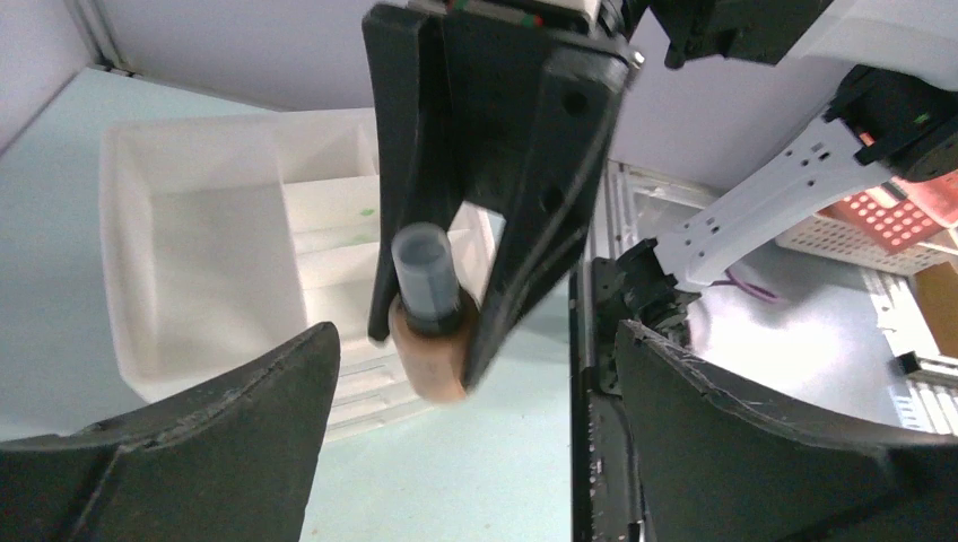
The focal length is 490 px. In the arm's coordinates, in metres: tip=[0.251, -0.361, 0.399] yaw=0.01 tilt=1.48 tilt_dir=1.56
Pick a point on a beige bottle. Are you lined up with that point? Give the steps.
Beige bottle: pixel (434, 311)
Where the gripper would land if it went straight down: (397, 514)
Offset right in the picture: about -0.012 m (measured parallel to the ground, though from here the point appears right of the landing spot)
Offset up in the picture: about 0.014 m
Picture right, in the arm's axes = (cos(yaw), sin(yaw)) = (cos(0.01), sin(0.01)) = (1.000, 0.010)
Picture up, in the arm's axes = (-sin(yaw), cos(yaw)) = (-0.010, 1.000)
Move = offset right * picture right + offset up * picture up = -0.012 * (1.000, 0.010) + 0.014 * (-0.010, 1.000) = (-0.012, 0.014) m
Goal = tip + move = (0.251, -0.361) + (-0.012, 0.014) = (0.239, -0.347) m
Distance to move = sqrt((-0.012)^2 + 0.014^2) = 0.018 m
Lined up (within 0.02 m)? 0.018 < 0.02, so yes
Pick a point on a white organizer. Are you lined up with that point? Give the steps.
White organizer: pixel (241, 194)
Where the gripper would land if it went straight down: (397, 514)
Offset right in the picture: about -0.148 m
Offset up in the picture: about 0.188 m
Picture right, in the arm's axes = (cos(yaw), sin(yaw)) = (cos(0.01), sin(0.01)) = (1.000, 0.010)
Picture up, in the arm's axes = (-sin(yaw), cos(yaw)) = (-0.010, 1.000)
Move = offset right * picture right + offset up * picture up = -0.148 * (1.000, 0.010) + 0.188 * (-0.010, 1.000) = (-0.150, 0.187) m
Goal = tip + move = (0.251, -0.361) + (-0.150, 0.187) = (0.101, -0.174) m
Distance to move = sqrt((-0.150)^2 + 0.187^2) = 0.240 m
Lined up (within 0.02 m)? 0.240 >= 0.02, so no
